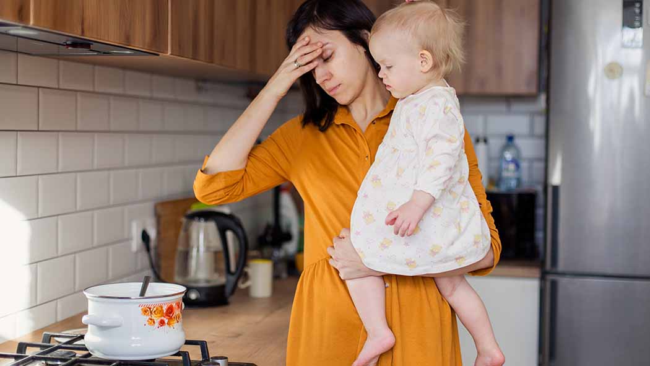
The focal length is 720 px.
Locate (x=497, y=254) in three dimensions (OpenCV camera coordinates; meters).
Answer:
(0.35, 0.15, 1.48)

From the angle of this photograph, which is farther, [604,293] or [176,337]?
[604,293]

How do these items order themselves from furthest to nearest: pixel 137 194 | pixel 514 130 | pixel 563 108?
pixel 514 130 → pixel 563 108 → pixel 137 194

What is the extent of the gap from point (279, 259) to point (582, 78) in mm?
1269

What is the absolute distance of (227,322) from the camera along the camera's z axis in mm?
1954

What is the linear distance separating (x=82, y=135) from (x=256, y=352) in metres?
0.72

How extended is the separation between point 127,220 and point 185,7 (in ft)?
2.35

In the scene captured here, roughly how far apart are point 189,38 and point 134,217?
0.68m

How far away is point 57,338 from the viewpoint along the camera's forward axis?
163 centimetres

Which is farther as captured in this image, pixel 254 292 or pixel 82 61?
pixel 254 292

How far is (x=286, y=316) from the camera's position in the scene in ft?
6.77

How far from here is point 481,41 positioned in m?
2.87

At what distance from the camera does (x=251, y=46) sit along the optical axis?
6.89ft

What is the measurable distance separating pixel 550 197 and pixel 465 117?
0.82m

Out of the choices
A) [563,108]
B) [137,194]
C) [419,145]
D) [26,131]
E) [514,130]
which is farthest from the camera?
[514,130]

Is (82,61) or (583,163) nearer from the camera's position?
(82,61)

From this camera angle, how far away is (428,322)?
1.44 metres

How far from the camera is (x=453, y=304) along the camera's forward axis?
4.82ft

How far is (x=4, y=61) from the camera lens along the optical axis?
1.58 meters

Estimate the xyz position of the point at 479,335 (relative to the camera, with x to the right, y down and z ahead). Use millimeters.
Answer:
(313, 308, 1461)

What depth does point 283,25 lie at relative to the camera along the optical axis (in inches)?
94.4

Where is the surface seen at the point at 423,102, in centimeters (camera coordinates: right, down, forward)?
(19, -15, 136)

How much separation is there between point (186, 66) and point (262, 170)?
1.60ft
